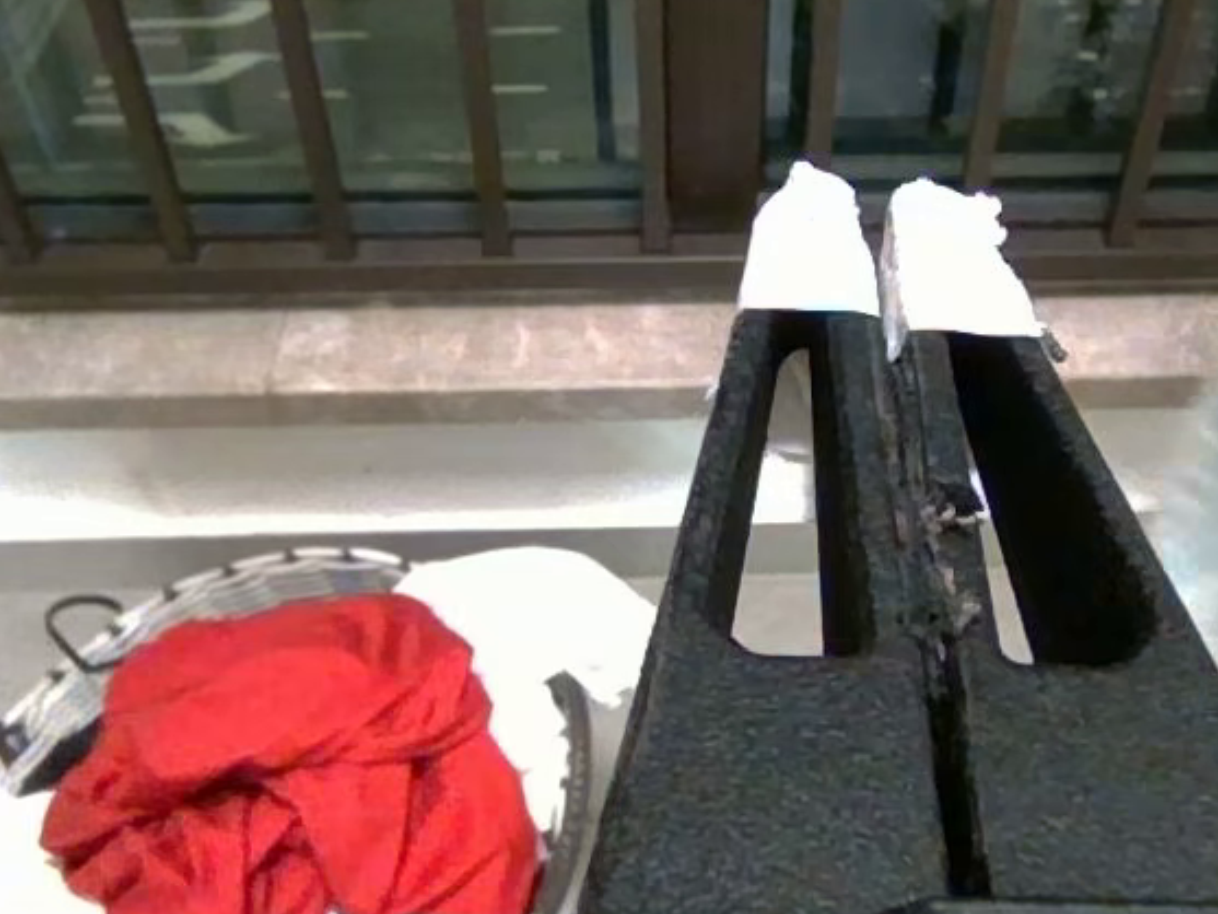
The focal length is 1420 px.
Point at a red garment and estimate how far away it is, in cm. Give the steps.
Position in the image: (291, 783)
Edge pixels: (80, 891), (487, 715)
Size in the image = sqrt((487 - 80)**2 + (891 - 715)**2) = 443 px
Real size ~ 21.8 cm
Depth = focal length * real size / size in the image = 1420 * 21.8 / 443 = 69.9 cm
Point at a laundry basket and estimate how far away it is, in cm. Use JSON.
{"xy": [29, 746], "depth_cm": 84.0}
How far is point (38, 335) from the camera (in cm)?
112.5
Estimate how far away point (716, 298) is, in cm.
114.8
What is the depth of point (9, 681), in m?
1.203
